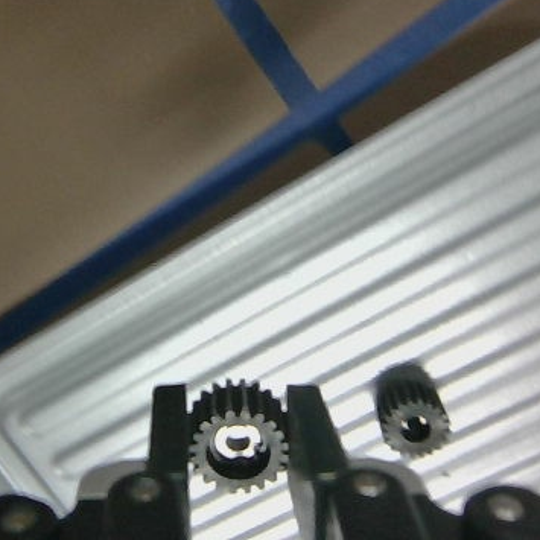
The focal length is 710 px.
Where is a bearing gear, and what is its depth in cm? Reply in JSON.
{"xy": [239, 447], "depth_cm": 14.8}
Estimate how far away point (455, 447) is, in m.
0.235
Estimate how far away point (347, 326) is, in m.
0.228
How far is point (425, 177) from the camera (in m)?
0.212
